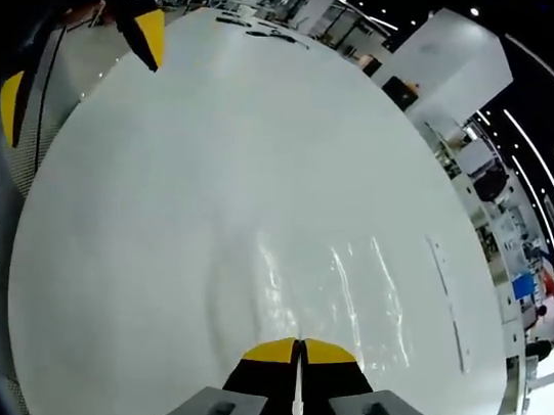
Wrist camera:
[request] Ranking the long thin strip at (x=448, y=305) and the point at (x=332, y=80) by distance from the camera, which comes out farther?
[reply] the point at (x=332, y=80)
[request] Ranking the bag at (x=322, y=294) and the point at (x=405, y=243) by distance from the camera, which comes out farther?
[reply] the point at (x=405, y=243)
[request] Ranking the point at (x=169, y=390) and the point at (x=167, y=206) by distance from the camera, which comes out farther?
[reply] the point at (x=167, y=206)
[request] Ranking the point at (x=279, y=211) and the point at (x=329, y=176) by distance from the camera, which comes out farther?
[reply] the point at (x=329, y=176)
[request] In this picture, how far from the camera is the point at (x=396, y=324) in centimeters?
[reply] 19.9 centimetres
